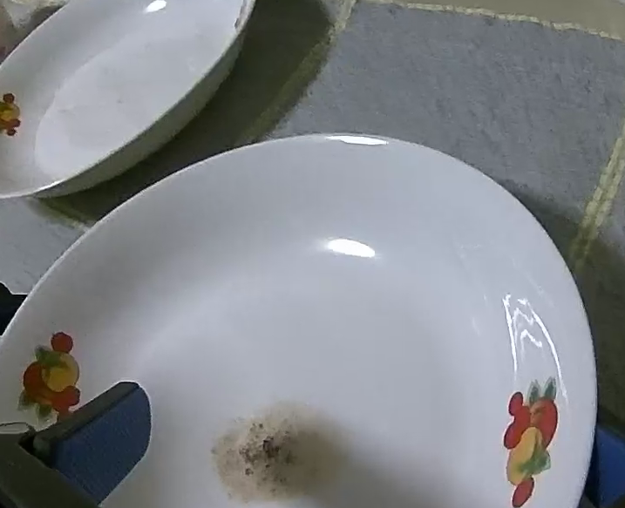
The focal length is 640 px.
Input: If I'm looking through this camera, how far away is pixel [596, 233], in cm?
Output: approximately 18 cm
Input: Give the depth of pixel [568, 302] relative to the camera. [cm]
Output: approximately 12 cm
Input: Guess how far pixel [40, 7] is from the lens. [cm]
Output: approximately 46 cm
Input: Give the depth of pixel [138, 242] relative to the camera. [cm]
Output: approximately 19 cm
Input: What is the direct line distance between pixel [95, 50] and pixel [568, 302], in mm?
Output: approximately 320 mm
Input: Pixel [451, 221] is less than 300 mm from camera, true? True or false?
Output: true
